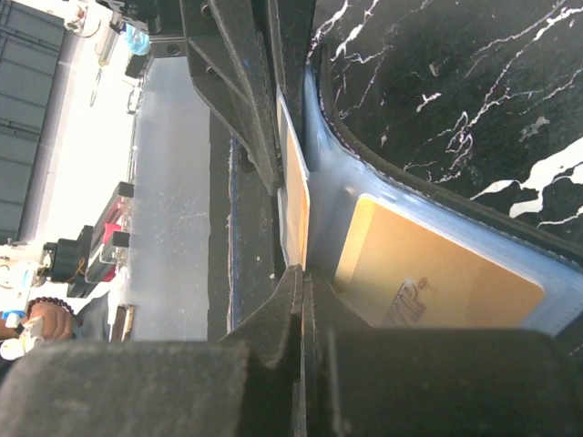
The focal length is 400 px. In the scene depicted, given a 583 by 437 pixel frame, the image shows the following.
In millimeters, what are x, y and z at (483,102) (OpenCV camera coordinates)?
(92, -56, 185)

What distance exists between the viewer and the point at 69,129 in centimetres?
231.9

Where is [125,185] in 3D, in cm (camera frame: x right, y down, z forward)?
(-34.1, -6.8, 82.9)

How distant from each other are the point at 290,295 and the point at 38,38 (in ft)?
9.576

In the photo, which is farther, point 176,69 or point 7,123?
point 7,123

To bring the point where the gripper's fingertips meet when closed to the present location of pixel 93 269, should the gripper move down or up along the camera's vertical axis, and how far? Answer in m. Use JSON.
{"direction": "down", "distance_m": 0.095}

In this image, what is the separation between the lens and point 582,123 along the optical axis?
0.482ft

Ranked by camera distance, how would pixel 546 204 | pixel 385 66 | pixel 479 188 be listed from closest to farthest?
pixel 546 204 < pixel 479 188 < pixel 385 66

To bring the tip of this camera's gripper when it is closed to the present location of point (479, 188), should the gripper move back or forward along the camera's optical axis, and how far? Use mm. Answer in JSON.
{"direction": "forward", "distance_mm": 30}

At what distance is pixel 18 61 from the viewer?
89.82 inches

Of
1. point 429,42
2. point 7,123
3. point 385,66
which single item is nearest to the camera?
point 429,42

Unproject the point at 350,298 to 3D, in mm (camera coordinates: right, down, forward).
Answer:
(19, 25, 124)

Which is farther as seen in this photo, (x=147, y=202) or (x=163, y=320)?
(x=147, y=202)

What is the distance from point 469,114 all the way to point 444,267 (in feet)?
0.386

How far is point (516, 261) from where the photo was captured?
0.310 ft

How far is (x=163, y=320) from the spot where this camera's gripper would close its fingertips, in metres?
0.418

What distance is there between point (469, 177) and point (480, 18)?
0.272 feet

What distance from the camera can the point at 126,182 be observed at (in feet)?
2.731

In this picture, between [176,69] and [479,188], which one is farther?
[176,69]

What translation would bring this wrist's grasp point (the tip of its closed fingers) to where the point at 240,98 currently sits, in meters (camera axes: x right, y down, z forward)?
(-0.027, -0.072, 0.022)

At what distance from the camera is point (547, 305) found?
9.3 cm

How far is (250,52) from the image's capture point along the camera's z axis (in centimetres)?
14.5

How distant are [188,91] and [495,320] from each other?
605mm

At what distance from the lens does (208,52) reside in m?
0.172

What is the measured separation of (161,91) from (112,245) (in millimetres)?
312

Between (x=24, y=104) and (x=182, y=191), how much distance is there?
7.311 ft

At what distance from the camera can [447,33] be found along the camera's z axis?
0.211 meters
